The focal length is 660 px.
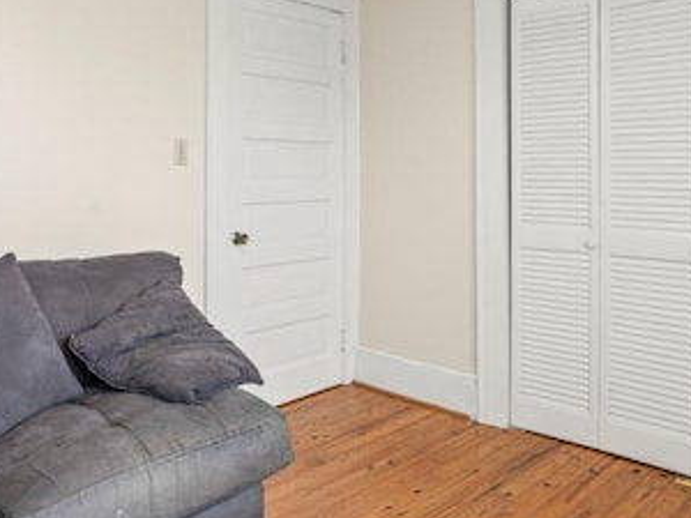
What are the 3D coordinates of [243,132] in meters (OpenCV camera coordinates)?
(-0.53, -0.64, 3.23)

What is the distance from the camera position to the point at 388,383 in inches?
153

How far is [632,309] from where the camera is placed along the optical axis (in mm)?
3134

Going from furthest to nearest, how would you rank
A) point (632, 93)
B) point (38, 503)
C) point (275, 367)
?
point (275, 367) > point (632, 93) > point (38, 503)

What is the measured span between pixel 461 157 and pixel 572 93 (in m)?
0.60

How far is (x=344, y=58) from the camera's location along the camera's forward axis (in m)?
3.74

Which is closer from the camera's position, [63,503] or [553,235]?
[63,503]

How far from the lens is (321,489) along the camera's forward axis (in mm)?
2740

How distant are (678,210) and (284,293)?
1.84m

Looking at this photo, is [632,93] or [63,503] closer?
[63,503]

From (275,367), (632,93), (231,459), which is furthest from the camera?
(275,367)

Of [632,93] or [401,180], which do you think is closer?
[632,93]

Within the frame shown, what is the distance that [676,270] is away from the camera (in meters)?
3.01

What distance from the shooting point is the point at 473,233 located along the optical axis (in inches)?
137

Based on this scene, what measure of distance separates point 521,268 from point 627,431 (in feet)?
2.67

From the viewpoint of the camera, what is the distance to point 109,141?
106 inches

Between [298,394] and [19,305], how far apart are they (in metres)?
2.01

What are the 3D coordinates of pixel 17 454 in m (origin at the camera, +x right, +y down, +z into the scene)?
(-0.84, 0.50, 1.62)

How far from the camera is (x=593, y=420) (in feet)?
10.8

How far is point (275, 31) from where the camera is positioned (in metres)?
3.35

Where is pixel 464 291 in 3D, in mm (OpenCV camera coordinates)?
(578, 146, 3565)

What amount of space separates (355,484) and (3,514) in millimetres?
1591

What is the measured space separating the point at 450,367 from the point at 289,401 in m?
0.87
